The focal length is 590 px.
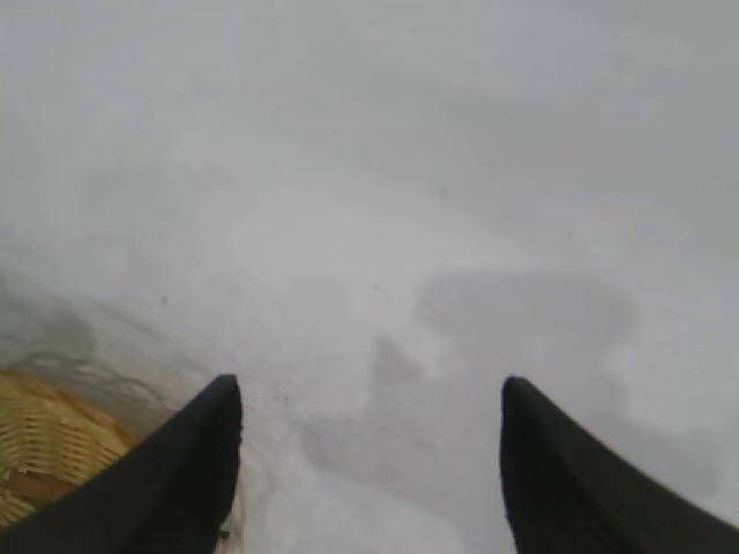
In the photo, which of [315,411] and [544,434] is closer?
[544,434]

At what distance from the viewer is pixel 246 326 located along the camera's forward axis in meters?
0.296

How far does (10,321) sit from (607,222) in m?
0.316

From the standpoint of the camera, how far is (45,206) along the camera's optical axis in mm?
340

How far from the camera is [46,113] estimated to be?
35.1 centimetres

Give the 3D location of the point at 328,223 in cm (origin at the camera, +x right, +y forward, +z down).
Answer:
(-2.2, 29.6, -2.1)

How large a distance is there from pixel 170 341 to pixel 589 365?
0.666ft

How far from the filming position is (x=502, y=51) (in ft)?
0.949

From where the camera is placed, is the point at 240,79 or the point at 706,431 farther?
the point at 240,79

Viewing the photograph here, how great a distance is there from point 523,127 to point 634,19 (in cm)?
7.0

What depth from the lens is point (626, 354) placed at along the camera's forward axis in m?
0.251

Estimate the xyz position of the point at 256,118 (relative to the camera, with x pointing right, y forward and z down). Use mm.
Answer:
(-62, 316, -79)

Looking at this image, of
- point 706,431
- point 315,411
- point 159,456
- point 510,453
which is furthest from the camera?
point 315,411

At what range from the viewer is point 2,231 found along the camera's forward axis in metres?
0.344

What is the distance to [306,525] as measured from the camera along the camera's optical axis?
0.890ft

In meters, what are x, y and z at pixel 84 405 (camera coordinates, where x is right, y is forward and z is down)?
(-0.127, 0.262, 0.062)

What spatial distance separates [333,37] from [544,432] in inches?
10.51

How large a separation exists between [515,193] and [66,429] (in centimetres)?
23.8

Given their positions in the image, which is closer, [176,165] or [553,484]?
[553,484]

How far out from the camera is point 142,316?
1.022 feet

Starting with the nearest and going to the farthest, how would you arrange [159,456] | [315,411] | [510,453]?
1. [159,456]
2. [510,453]
3. [315,411]

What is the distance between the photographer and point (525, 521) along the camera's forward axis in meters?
0.105

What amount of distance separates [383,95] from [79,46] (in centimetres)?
19.3
